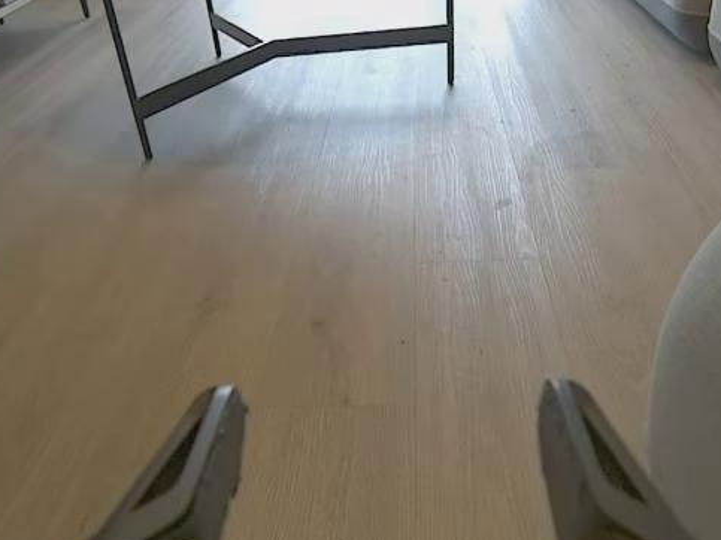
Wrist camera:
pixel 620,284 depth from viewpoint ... 37.8 inches
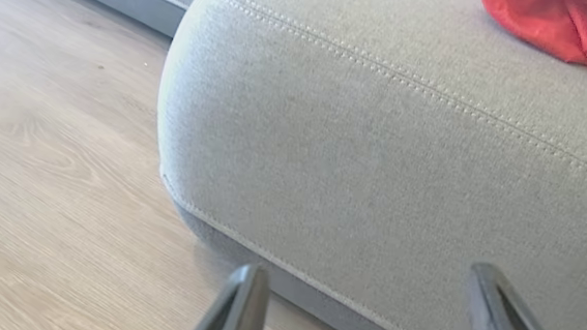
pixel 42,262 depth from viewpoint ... 24.4 inches
